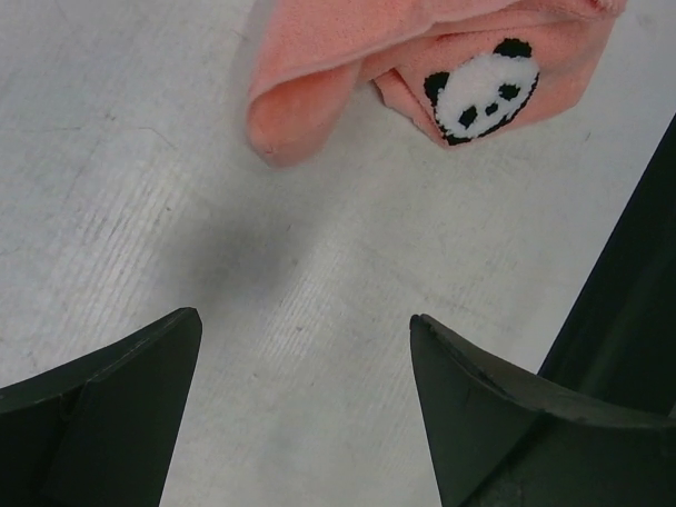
[request] how far to the towel seen at 344,57 from the fingertips
[reply] 122 millimetres
